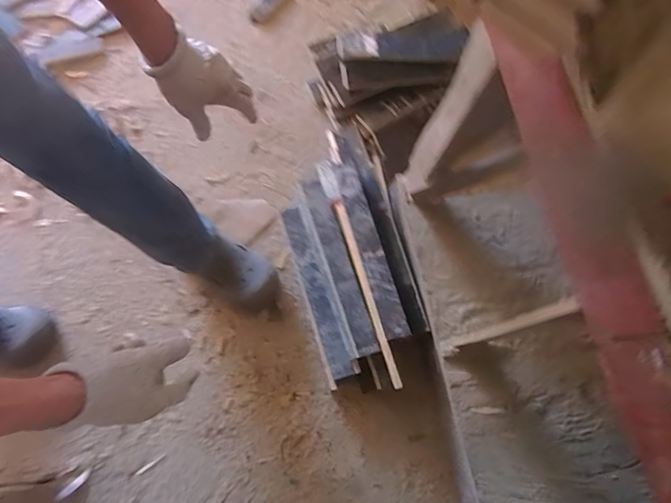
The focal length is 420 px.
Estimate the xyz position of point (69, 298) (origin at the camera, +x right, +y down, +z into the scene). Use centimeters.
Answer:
(-59.5, 10.6, 89.9)

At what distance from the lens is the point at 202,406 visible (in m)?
0.844

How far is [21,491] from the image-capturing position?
0.685 metres

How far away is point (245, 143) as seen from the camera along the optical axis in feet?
3.529

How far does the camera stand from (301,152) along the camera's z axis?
1068 millimetres

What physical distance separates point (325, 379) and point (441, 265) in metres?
0.333

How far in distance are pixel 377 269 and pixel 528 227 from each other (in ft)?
1.035

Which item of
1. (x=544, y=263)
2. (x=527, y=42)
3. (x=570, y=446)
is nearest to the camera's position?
(x=527, y=42)

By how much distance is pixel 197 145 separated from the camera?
3.547 ft

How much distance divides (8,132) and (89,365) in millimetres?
281

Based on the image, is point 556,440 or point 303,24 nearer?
point 556,440

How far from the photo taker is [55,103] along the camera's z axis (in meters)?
0.459

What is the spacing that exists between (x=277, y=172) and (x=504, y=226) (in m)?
0.535

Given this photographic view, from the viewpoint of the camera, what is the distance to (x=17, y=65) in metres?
0.429

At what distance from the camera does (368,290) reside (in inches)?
32.09

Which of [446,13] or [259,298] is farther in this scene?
[446,13]

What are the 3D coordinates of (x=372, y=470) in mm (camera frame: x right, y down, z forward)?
(70, 430, 836)

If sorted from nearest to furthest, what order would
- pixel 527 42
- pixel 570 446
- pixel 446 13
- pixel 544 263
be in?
pixel 527 42 → pixel 570 446 → pixel 544 263 → pixel 446 13

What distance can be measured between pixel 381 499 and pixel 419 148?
672 millimetres

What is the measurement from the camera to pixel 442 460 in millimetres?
847

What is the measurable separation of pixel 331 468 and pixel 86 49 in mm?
1243

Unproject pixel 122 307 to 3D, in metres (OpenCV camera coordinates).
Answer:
(-0.472, 0.125, 0.901)

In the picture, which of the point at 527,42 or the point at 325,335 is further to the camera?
the point at 325,335
